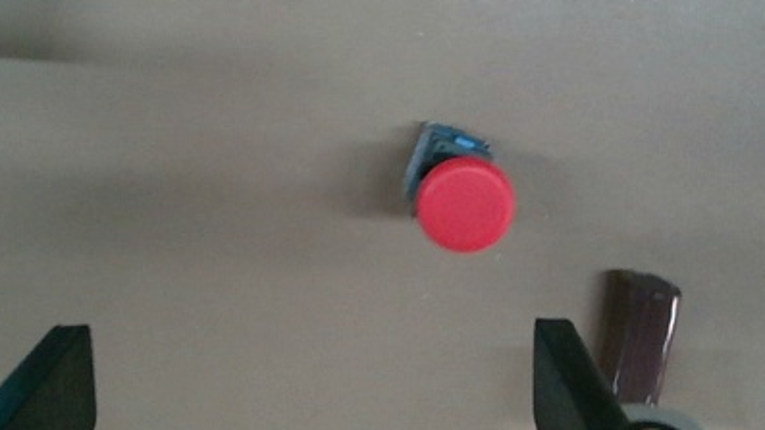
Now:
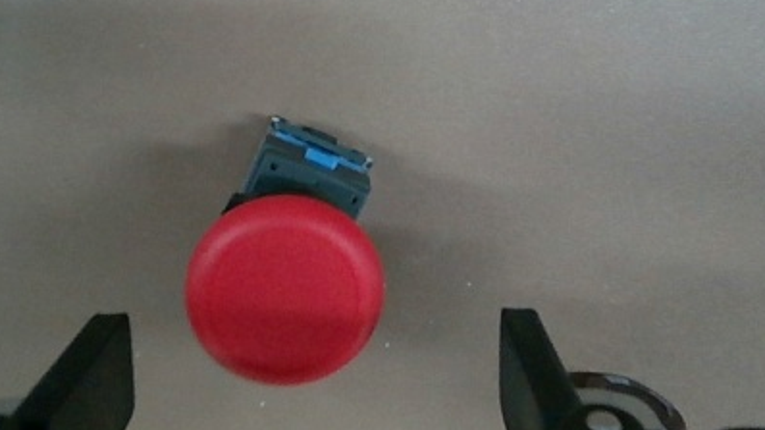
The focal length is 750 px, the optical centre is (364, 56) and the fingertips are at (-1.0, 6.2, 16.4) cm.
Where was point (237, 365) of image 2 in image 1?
[443, 243]
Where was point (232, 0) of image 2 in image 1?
[399, 56]
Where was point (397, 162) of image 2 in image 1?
[502, 143]
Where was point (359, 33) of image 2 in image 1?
[474, 70]
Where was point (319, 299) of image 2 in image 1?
[484, 209]
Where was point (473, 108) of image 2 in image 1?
[544, 109]
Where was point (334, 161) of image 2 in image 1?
[470, 144]
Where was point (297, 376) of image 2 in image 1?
[474, 249]
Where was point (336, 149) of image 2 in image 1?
[468, 137]
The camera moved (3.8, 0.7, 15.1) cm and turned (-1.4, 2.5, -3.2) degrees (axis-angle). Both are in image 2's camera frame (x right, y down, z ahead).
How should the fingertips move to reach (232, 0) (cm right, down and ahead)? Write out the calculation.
In image 1: (399, 56)
Lens distortion: small
Corrected for the turn = (399, 56) rotated by (1.4, -2.5, 3.2) degrees = (367, 39)
Disparity in x = 367 - 232 = 135 px
Pixels from centre = 367 - 364 = 3 px
Depth = (focal length * move right - pixels from centre * move ahead) / disparity = (750 * 3.8 - 3 * 15.1) / 135 = (2850 - 45.3) / 135 = 2804.7 / 135 = 20.8 cm
Right of the camera = (x - centre x) * depth / focal length = (232 - 364) * 20.8 / 750 = -3.7 cm
Down from the camera = (y - centre y) * depth / focal length = (0 - 56) * 20.8 / 750 = -1.6 cm
From the fingertips = (right, down, depth) - fingertips = (-3.7, -1.6, 20.8) - (-1.0, 6.2, 16.4) = (-2.7, -7.8, 4.4) cm
If I closed now, would that point be between the fingertips? no
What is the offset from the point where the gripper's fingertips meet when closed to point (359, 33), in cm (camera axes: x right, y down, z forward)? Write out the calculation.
In image 1: (474, 70)
Lens distortion: small
Corrected for the turn = (474, 70) rotated by (1.4, -2.5, 3.2) degrees = (440, 57)
Disparity in x = 440 - 359 = 81 px
Pixels from centre = 440 - 364 = 76 px
Depth = (focal length * move right - pixels from centre * move ahead) / disparity = (750 * 3.8 - 76 * 15.1) / 81 = (2850 - 1147.6) / 81 = 1702.4 / 81 = 21.0 cm
Right of the camera = (x - centre x) * depth / focal length = (359 - 364) * 21.0 / 750 = -0.1 cm
Down from the camera = (y - centre y) * depth / focal length = (33 - 56) * 21.0 / 750 = -0.6 cm
From the fingertips = (right, down, depth) - fingertips = (-0.1, -0.6, 21.0) - (-1.0, 6.2, 16.4) = (0.9, -6.8, 4.6) cm
If I closed now, would that point be between the fingertips? no
